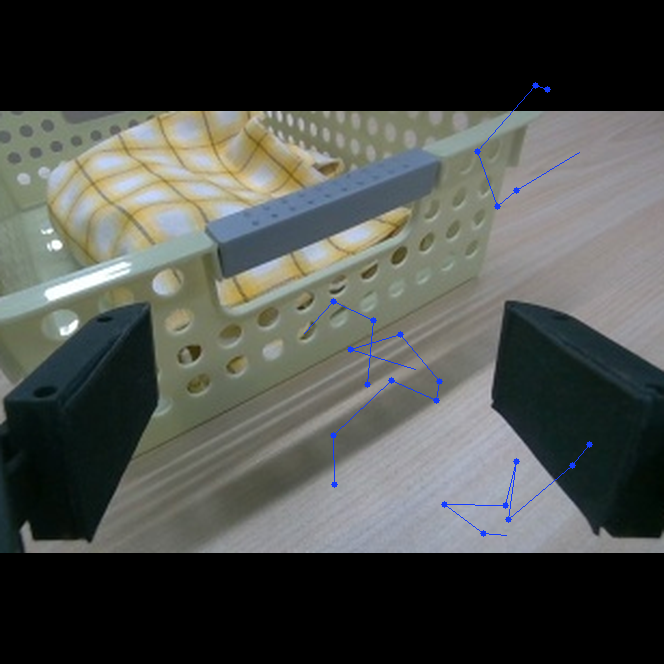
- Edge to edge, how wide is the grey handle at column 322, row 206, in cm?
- ~1.5 cm
